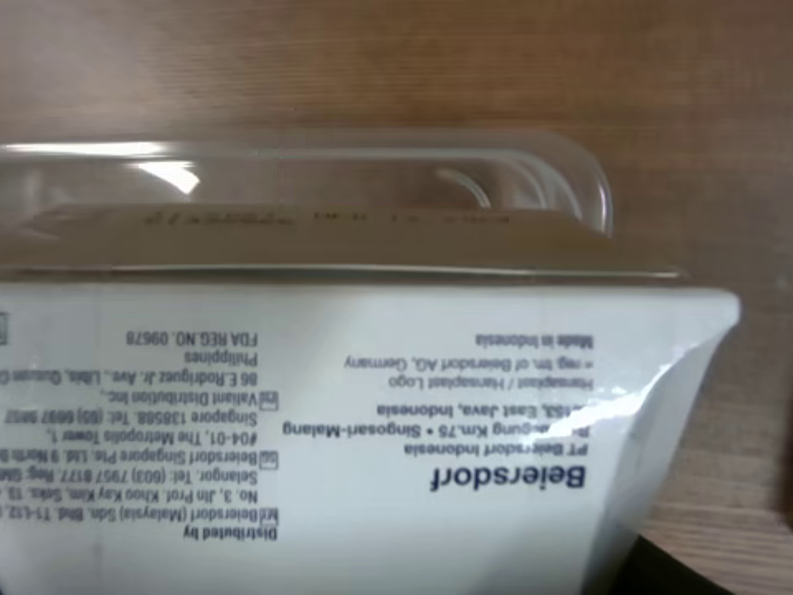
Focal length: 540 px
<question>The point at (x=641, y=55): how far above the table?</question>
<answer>0.0 cm.</answer>
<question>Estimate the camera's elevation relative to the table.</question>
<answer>23.2 cm.</answer>
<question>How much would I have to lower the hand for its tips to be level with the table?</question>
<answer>15.3 cm.</answer>
